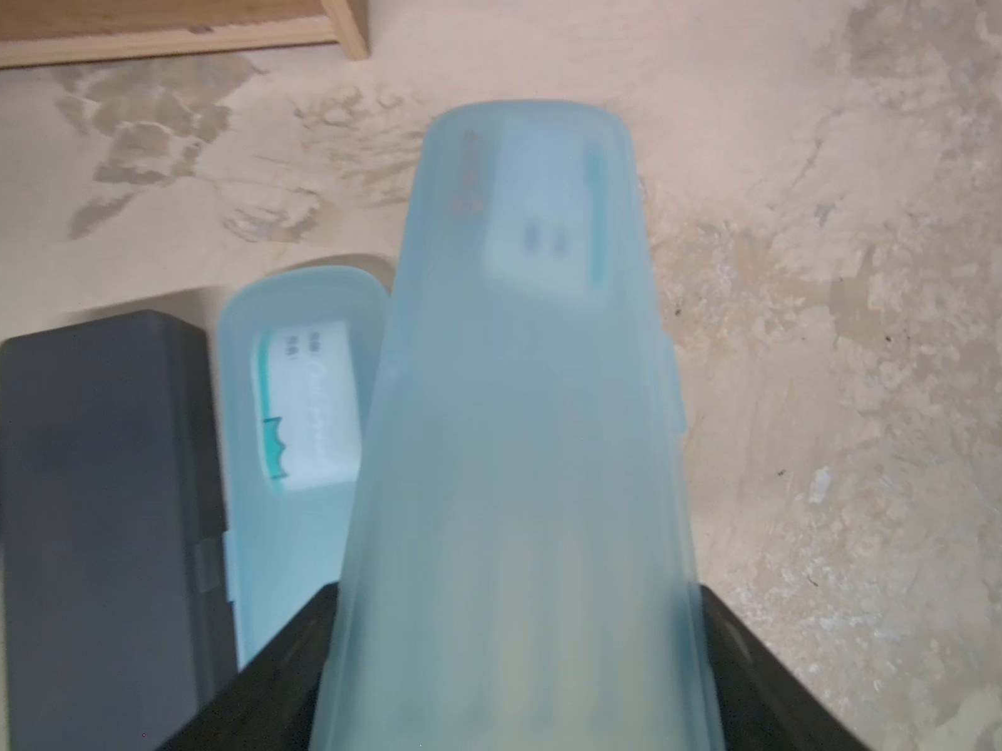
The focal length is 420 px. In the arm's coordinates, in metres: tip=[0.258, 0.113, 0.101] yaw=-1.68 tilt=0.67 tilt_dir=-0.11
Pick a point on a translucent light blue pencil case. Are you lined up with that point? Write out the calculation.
Translucent light blue pencil case: at (304, 321)
Where the gripper would land, going straight down: (518, 544)
Error right in the image: about -0.093 m
Error up in the image: about 0.087 m
Image right, in the arm's axes = (cos(yaw), sin(yaw)) = (cos(-1.68), sin(-1.68)) = (-0.109, -0.994)
Image up, in the arm's axes = (-sin(yaw), cos(yaw)) = (0.994, -0.109)
Move = error right * image right + error up * image up = -0.093 * (-0.109, -0.994) + 0.087 * (0.994, -0.109) = (0.097, 0.083) m
Target = tip + move = (0.258, 0.113) + (0.097, 0.083) = (0.355, 0.196) m
Distance to move = sqrt(0.097^2 + 0.083^2) = 0.128 m
Lined up (within 0.02 m)? 0.128 >= 0.02, so no
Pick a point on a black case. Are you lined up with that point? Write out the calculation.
Black case: at (119, 627)
Where the gripper would land, going straight down: (518, 544)
Error right in the image: about -0.149 m
Error up in the image: about -0.025 m
Image right, in the arm's axes = (cos(yaw), sin(yaw)) = (cos(-1.68), sin(-1.68)) = (-0.109, -0.994)
Image up, in the arm's axes = (-sin(yaw), cos(yaw)) = (0.994, -0.109)
Move = error right * image right + error up * image up = -0.149 * (-0.109, -0.994) + (-0.025) * (0.994, -0.109) = (-0.009, 0.151) m
Target = tip + move = (0.258, 0.113) + (-0.009, 0.151) = (0.249, 0.264) m
Distance to move = sqrt((-0.009)^2 + 0.151^2) = 0.151 m
Lined up (within 0.02 m)? 0.151 >= 0.02, so no
